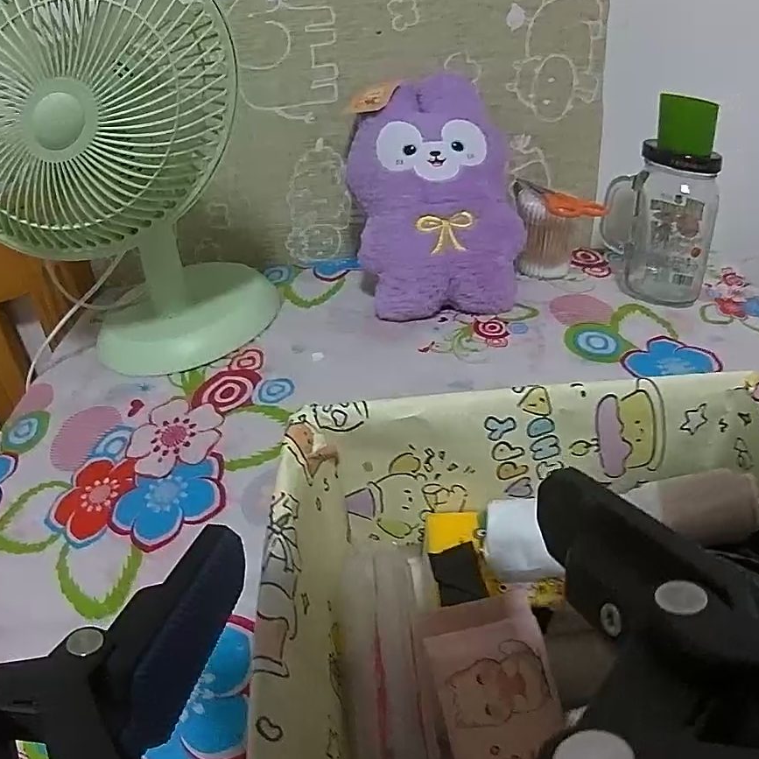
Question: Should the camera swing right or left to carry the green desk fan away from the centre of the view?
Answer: right

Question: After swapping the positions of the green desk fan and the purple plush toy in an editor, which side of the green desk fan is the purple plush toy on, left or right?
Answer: left

